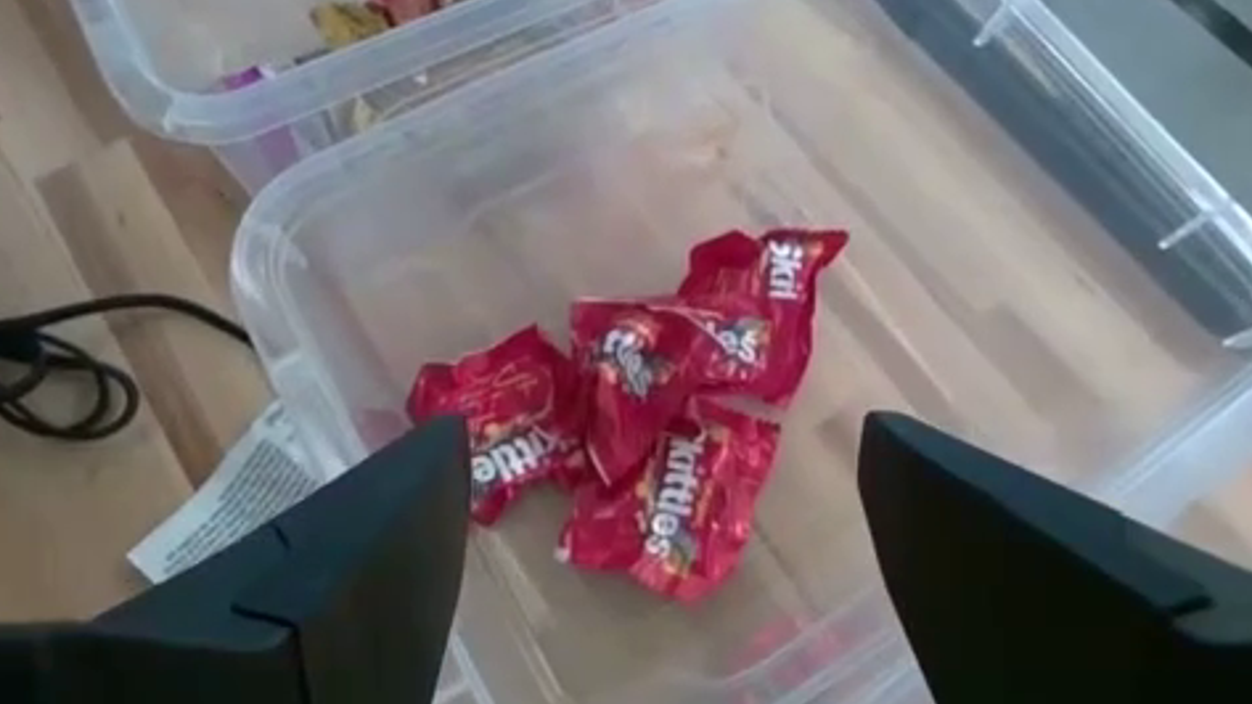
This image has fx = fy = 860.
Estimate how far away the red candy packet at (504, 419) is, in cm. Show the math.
Physical span ≈ 5.6 cm
Opposite edges: (473, 354), (535, 483)
Span in the image = sqrt((535 - 473)^2 + (483 - 354)^2) = 143 px
Distance from the camera = focal length * physical span / span in the image = 860 * 5.6 / 143 = 33.7 cm
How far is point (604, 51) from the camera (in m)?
0.259
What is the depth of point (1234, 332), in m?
0.245
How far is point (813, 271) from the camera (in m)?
0.365
